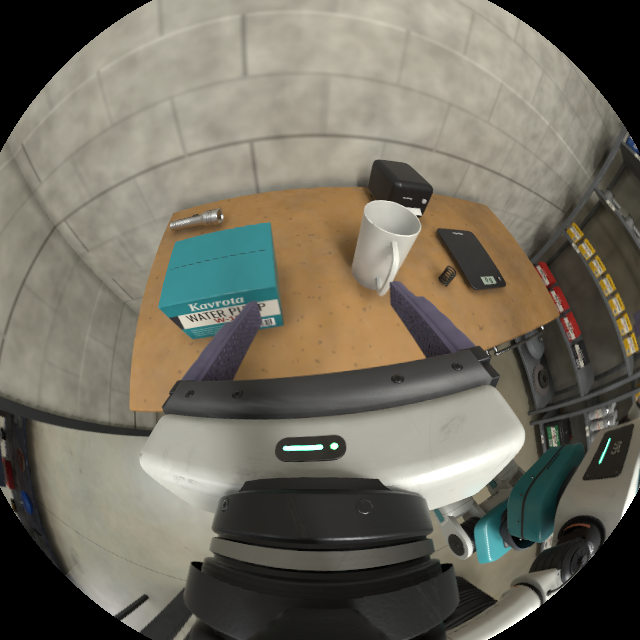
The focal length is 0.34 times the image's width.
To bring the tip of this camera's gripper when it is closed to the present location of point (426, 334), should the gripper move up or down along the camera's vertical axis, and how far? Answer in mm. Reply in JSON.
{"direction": "down", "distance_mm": 26}

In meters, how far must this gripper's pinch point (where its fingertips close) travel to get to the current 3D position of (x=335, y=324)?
0.18

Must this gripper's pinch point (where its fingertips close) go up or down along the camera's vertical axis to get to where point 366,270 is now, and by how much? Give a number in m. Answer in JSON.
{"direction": "up", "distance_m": 0.074}

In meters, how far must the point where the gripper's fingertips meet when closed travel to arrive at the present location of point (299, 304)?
0.20

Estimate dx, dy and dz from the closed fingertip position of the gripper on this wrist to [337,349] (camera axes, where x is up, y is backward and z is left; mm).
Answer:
(-67, -160, -26)

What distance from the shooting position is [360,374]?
0.08 meters

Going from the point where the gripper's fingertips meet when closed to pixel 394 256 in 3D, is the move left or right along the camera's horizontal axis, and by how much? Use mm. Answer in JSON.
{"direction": "right", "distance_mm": 104}

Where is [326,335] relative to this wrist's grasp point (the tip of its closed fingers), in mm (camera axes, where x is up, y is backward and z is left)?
(-44, -171, -8)

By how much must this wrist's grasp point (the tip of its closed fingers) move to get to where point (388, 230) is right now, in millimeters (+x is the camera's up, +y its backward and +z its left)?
(161, -187, -133)

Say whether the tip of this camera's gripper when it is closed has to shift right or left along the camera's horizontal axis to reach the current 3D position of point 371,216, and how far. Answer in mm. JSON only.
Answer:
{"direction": "right", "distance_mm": 92}

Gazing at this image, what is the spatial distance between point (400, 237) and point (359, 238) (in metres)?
0.09

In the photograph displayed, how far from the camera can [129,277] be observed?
73.6 centimetres

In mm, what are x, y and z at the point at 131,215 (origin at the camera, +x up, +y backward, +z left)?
(369, -500, 665)

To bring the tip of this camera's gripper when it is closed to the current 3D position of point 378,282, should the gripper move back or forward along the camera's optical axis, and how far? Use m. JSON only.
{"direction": "forward", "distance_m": 0.174}

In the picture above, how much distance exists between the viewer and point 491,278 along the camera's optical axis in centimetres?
45.6

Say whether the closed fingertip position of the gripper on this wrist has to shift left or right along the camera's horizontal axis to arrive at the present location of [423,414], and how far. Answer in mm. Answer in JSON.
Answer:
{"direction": "right", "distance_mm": 26}

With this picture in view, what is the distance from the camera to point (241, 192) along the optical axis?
23.26 inches

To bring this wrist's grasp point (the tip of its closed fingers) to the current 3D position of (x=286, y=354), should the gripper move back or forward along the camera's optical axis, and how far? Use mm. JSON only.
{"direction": "forward", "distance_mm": 151}

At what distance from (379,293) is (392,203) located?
17.0 centimetres

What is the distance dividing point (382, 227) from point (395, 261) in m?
0.14
